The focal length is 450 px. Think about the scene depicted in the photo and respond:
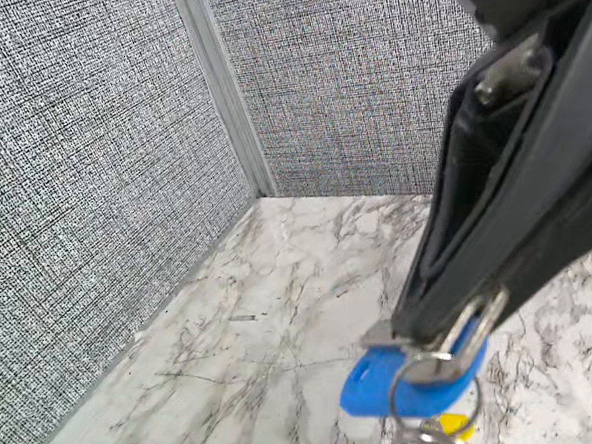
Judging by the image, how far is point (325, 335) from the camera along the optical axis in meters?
0.560

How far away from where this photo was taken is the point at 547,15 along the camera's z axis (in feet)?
0.325

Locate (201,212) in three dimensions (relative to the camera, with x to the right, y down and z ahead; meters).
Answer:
(-0.160, -0.015, 0.850)

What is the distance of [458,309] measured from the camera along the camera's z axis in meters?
0.092

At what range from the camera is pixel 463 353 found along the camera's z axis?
84 millimetres

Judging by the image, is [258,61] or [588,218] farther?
[258,61]

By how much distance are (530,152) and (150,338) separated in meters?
0.657

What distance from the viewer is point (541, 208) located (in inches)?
3.41

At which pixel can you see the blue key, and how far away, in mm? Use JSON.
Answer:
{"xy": [380, 387], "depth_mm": 103}

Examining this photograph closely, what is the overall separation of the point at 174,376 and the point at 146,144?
347 millimetres

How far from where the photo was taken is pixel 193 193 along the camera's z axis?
0.837 m

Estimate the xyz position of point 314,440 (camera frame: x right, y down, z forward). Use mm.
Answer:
(22, 205, 450)

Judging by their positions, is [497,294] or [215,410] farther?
[215,410]

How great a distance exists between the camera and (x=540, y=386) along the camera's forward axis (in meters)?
0.406

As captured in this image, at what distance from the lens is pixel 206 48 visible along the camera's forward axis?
0.847 metres

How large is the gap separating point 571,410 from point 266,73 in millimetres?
685

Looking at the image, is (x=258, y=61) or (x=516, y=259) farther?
(x=258, y=61)

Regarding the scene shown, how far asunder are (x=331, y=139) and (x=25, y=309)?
52.4 centimetres
